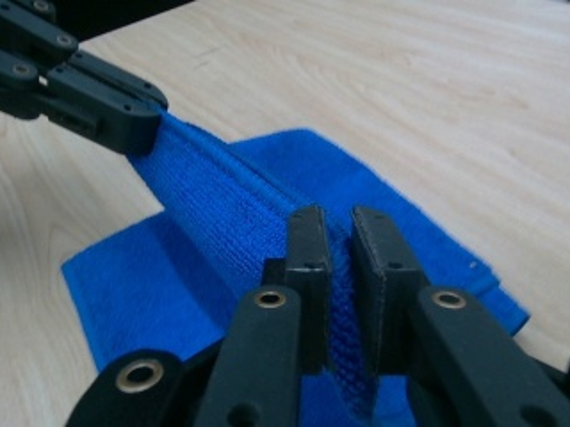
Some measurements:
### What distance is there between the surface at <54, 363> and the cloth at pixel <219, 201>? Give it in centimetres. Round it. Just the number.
12

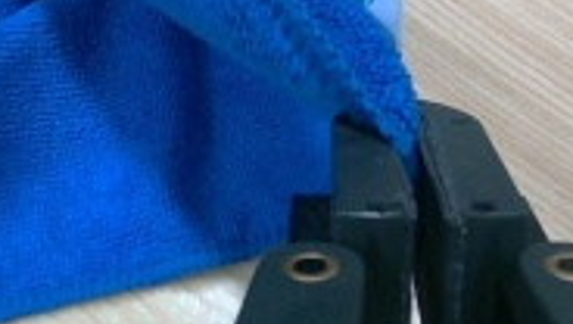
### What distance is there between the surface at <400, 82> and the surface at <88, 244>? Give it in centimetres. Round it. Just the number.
9

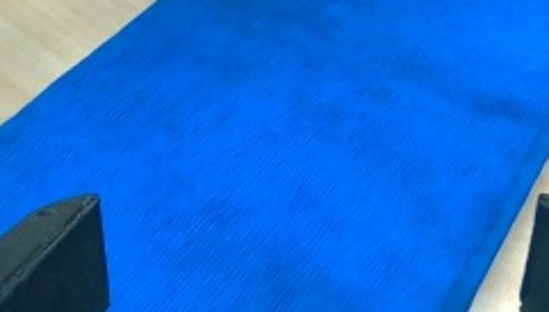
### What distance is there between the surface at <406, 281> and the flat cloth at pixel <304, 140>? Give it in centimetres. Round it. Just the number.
6

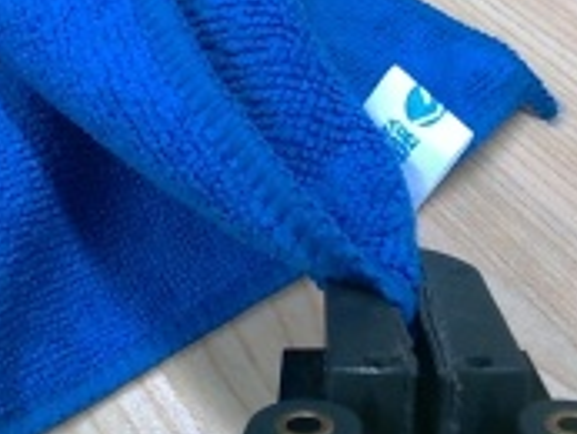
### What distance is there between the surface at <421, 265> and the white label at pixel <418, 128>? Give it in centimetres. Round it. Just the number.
6

